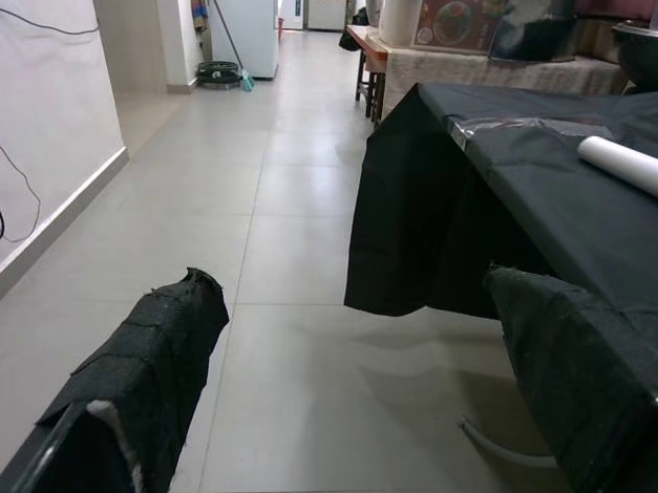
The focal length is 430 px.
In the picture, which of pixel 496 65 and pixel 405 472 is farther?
pixel 496 65

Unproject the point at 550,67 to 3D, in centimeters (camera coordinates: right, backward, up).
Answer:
(51.9, -100.0, 42.0)

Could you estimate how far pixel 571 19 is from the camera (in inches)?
39.53

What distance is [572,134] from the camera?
1.639 feet

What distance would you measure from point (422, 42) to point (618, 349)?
1073 mm

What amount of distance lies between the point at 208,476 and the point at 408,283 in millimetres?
557

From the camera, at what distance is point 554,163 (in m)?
0.42

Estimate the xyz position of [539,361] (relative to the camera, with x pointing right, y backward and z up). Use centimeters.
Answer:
(4.1, -8.3, -2.2)

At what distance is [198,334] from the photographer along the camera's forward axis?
0.09m

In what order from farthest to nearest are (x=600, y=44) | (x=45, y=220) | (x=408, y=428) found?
(x=45, y=220) > (x=600, y=44) > (x=408, y=428)

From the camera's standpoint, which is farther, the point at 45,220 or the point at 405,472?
the point at 45,220

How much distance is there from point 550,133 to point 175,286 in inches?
20.45

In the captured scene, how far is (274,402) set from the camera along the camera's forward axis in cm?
95.6

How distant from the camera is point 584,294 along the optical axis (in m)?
0.08

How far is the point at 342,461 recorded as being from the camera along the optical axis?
0.86m

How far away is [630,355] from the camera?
0.211ft

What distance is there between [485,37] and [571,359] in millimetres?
1093

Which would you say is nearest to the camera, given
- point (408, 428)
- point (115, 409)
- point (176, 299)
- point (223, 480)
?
point (115, 409)

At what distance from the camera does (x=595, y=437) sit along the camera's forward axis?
0.07 metres

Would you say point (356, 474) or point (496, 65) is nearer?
point (356, 474)

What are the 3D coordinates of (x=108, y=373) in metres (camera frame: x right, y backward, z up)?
(-0.033, -0.064, -0.019)

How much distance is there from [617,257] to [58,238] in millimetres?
1586

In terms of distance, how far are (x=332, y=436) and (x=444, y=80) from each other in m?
0.84
